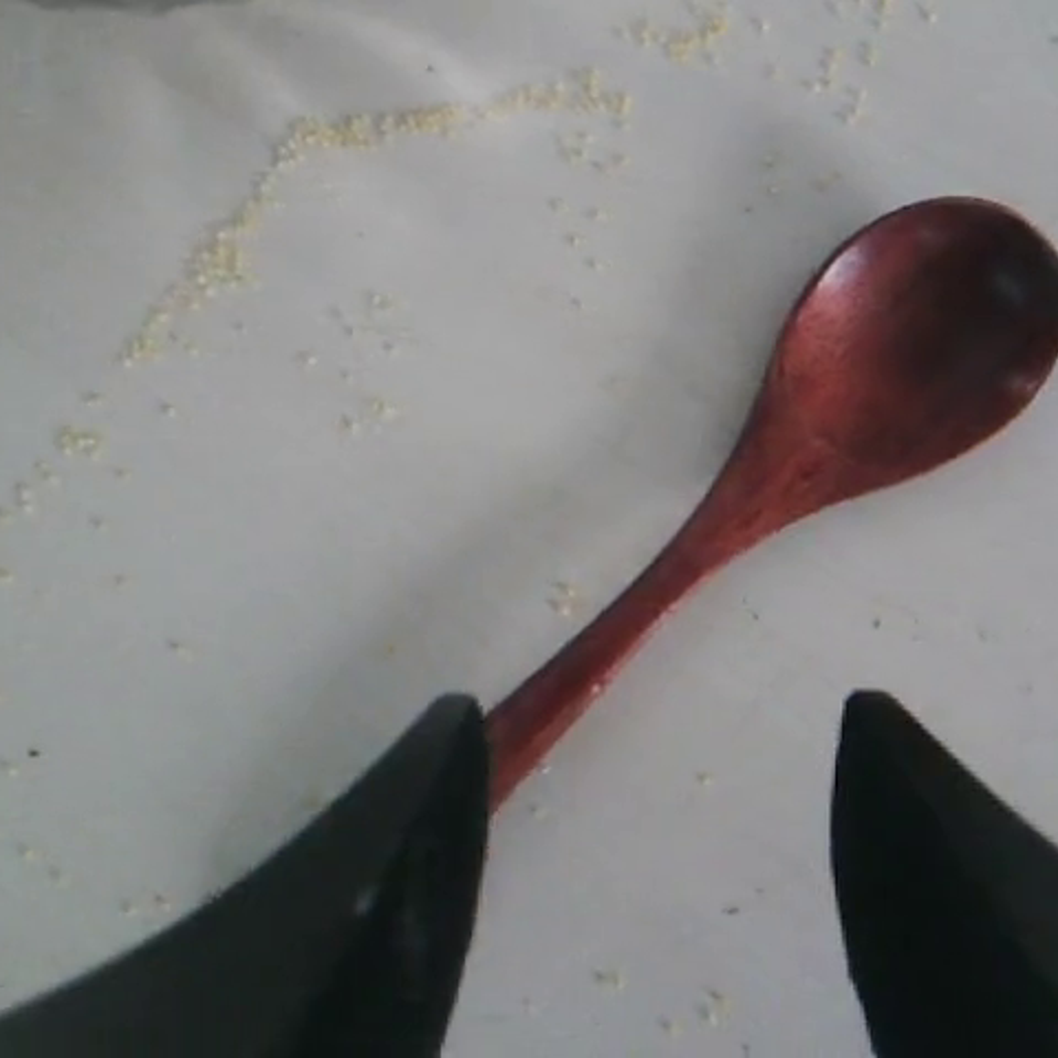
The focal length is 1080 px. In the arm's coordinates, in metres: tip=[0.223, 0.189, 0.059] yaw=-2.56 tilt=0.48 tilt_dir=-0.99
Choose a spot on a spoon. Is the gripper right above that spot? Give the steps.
Spoon: at (926, 331)
Going straight down, the gripper lands at: (658, 713)
Offset right in the image ≈ 0.047 m
Offset up in the image ≈ 0.068 m
Image right, in the arm's axes = (cos(yaw), sin(yaw)) = (cos(-2.56), sin(-2.56)) = (-0.836, -0.549)
Image up, in the arm's axes = (-sin(yaw), cos(yaw)) = (0.549, -0.836)
Move = offset right × image right + offset up × image up = 0.047 × (-0.836, -0.549) + 0.068 × (0.549, -0.836) = (-0.002, -0.083) m
New position = tip + move = (0.223, 0.189) + (-0.002, -0.083) = (0.221, 0.106) m
Distance to move = √((-0.002)² + (-0.083)²) = 0.083 m
Lined up (within 0.02 m)? 0.083 ≥ 0.02, so no
